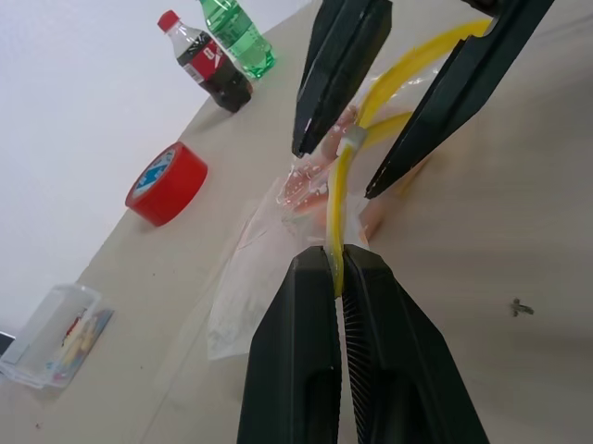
Along the camera's viewing axis, pixel (198, 203) is 17.1 inches out.
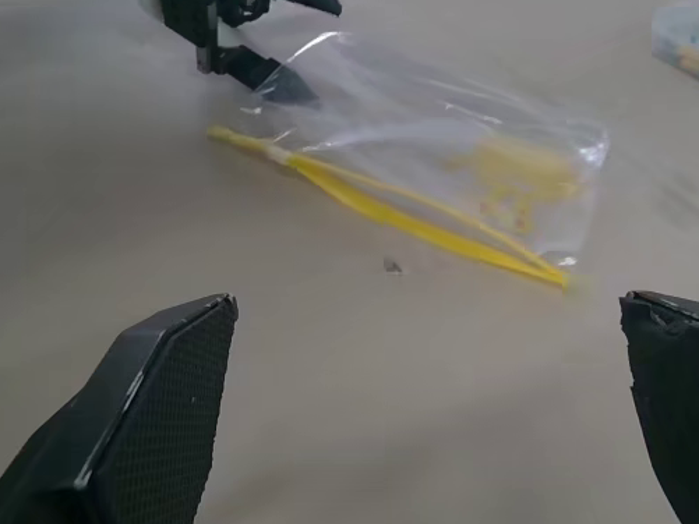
Along the camera's viewing axis, pixel (634, 43) is 19.3 inches out.
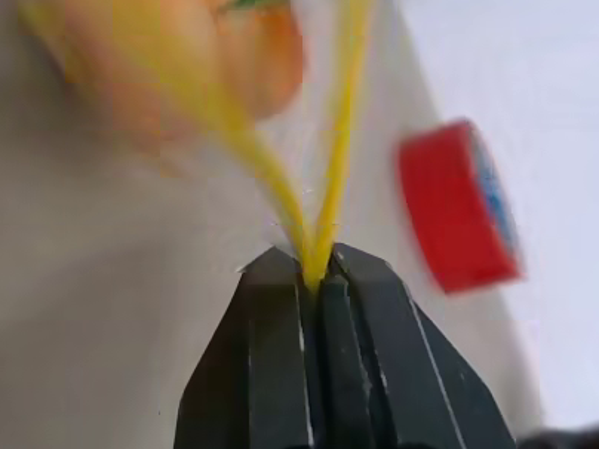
Along the camera's viewing axis, pixel (245, 285) is 3.0 inches out.
